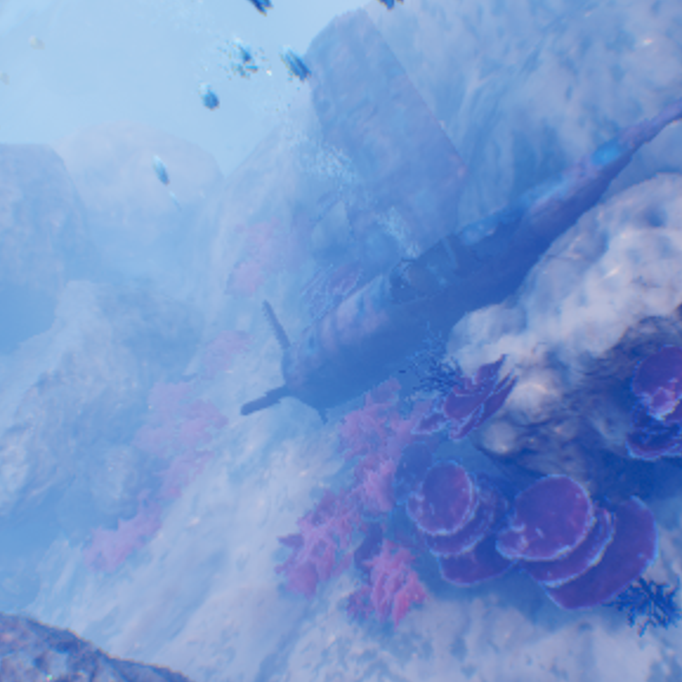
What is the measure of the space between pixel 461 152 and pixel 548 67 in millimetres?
3384

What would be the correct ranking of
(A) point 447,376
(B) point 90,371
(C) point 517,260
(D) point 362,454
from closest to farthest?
(A) point 447,376 < (C) point 517,260 < (D) point 362,454 < (B) point 90,371

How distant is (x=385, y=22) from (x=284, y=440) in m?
9.30

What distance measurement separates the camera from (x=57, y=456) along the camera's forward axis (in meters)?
16.7

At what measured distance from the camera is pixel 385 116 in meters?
14.0

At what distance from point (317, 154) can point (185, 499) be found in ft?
29.7

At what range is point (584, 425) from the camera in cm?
846

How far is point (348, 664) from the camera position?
951 cm

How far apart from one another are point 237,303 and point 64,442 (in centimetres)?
625

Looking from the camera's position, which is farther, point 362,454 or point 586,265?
point 362,454

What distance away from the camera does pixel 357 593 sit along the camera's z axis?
1021 cm

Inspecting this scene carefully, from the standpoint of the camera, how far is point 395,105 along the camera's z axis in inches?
544

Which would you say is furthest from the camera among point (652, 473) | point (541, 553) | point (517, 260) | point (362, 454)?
point (362, 454)

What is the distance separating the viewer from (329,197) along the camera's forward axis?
17.4m

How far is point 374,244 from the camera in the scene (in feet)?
45.6

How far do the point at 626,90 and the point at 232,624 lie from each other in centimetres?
946

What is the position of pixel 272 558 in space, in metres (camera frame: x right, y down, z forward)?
(-1.13, 3.62, 12.44)

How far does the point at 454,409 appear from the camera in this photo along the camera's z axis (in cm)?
894

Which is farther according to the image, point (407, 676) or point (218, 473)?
point (218, 473)

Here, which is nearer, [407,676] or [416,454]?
[407,676]

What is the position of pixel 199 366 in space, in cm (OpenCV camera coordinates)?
(-381, 74, 2042)

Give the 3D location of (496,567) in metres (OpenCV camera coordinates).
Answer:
(1.84, 2.69, 8.82)

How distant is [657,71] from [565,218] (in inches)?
79.4
